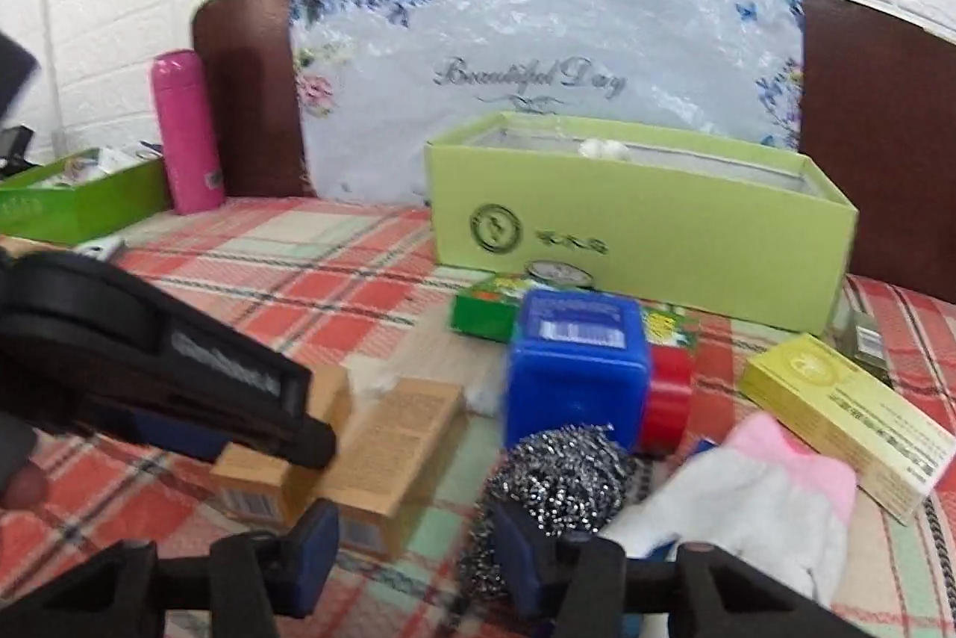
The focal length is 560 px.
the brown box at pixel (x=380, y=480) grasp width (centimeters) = 4
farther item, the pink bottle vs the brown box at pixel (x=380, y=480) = pink bottle
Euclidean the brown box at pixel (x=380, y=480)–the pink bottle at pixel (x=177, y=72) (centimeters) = 54
